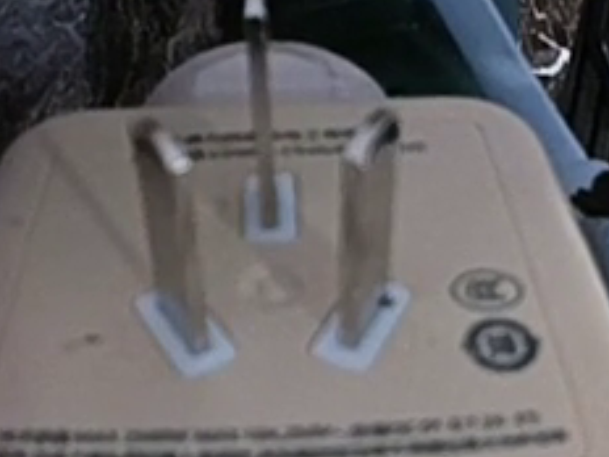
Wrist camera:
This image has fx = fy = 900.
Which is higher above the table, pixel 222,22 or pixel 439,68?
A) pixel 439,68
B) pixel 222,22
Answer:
A)
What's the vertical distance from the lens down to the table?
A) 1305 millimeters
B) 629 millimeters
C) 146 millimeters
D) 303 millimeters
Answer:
C)
